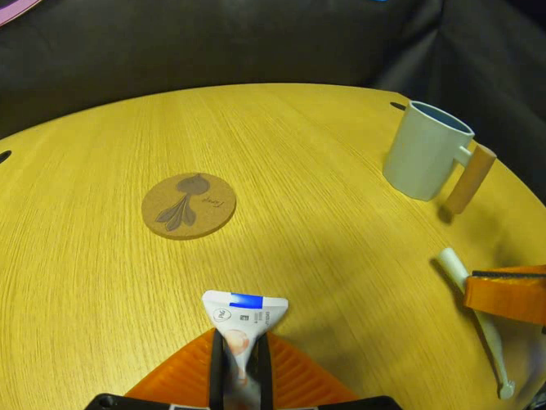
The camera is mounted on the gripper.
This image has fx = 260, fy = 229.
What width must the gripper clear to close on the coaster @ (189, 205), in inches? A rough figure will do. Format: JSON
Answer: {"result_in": 3}
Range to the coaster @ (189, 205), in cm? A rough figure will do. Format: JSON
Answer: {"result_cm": 22}
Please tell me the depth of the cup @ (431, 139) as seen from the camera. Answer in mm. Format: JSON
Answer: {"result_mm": 176}
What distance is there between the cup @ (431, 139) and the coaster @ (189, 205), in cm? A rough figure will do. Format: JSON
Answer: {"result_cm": 23}
